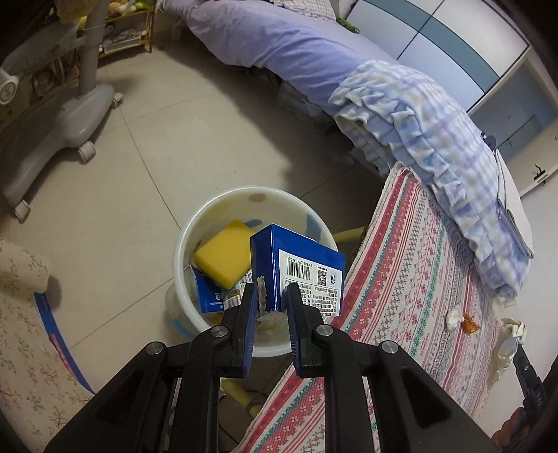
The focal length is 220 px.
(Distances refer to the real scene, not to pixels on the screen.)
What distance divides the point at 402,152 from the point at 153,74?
1.075m

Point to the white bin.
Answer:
(195,222)

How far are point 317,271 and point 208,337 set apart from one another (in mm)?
103

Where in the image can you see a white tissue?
(455, 317)

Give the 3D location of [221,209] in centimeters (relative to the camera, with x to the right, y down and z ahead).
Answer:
(-6.0, -3.0, 24.3)

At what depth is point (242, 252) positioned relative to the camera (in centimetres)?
26.0

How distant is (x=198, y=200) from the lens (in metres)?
0.547

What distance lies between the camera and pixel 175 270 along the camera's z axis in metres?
0.185

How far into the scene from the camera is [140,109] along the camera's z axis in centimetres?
58.9

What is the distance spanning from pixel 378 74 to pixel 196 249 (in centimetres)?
53.2

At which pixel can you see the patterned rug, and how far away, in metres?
(412, 279), 0.273 metres

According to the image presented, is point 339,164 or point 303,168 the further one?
point 339,164

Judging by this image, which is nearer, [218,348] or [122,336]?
[218,348]

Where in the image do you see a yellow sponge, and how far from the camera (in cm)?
[223,262], 24.6 cm

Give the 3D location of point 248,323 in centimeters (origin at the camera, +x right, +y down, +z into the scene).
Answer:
(-1.1, 3.7, 8.5)

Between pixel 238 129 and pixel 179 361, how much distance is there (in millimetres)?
761

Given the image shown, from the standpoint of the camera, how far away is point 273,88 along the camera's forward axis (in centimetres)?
86.7

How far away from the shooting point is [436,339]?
25.2cm

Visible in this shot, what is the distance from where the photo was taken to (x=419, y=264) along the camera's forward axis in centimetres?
29.0

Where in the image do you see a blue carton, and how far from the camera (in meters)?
(296, 274), 0.141 meters

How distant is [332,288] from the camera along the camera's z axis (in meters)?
0.167

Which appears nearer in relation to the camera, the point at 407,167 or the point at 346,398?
the point at 346,398
